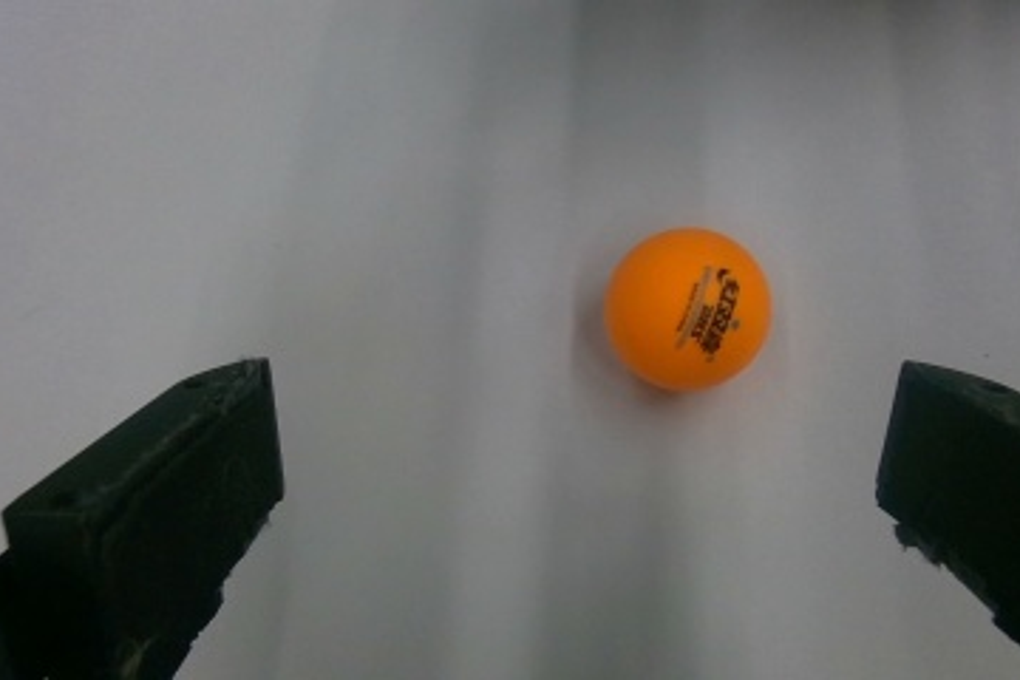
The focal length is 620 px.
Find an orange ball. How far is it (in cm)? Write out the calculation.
Position in the image: (689, 290)
Edge pixels: (630, 366), (746, 250)
Size in the image = √((746 - 630)² + (366 - 250)²) = 164 px
Physical size ≈ 3.8 cm
Distance from the camera = focal length × physical size / size in the image = 620 × 3.8 / 164 = 14.4 cm
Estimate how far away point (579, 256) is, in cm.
18.5
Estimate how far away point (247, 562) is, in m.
0.172
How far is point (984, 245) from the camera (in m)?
0.169
